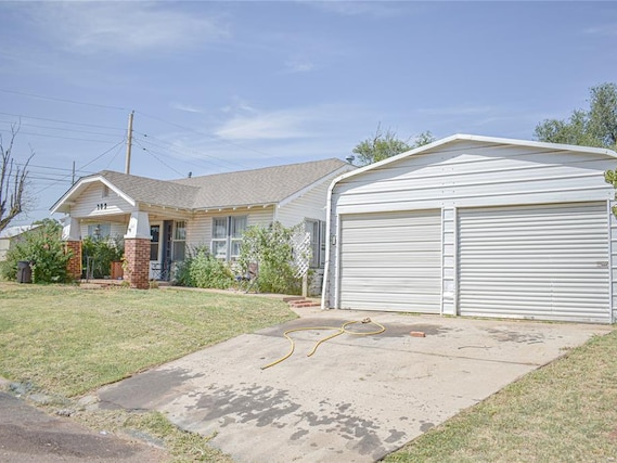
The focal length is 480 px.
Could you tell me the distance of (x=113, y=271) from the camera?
794 inches

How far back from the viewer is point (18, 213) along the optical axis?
39.2 m

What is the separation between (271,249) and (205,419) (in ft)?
34.1

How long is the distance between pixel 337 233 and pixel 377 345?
197 inches

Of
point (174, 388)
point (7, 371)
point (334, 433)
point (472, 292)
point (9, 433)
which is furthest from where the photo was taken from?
point (472, 292)

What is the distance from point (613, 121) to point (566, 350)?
107ft

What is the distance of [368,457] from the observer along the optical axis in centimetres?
405

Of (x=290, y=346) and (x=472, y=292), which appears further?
(x=472, y=292)

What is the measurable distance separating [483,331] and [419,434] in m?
4.45

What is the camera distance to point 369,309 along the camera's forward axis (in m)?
11.7

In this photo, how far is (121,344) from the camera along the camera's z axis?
28.3 feet

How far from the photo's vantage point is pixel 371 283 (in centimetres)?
1168

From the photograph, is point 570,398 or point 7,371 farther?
point 7,371

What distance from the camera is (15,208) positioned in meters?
38.6

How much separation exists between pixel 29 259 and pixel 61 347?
9853 mm

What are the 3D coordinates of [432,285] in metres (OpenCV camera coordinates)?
(2.80, 1.23, 10.71)

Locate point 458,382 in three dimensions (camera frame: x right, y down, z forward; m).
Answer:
(1.76, 1.77, 5.55)

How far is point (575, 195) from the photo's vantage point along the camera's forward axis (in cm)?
909

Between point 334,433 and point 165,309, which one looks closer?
point 334,433

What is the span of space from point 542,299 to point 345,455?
22.3 ft

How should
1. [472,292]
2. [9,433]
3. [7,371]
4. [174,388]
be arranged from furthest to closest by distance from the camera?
[472,292] > [7,371] > [174,388] > [9,433]

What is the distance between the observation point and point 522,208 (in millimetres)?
9758

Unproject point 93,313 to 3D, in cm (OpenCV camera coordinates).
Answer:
(-475, 183, 1072)
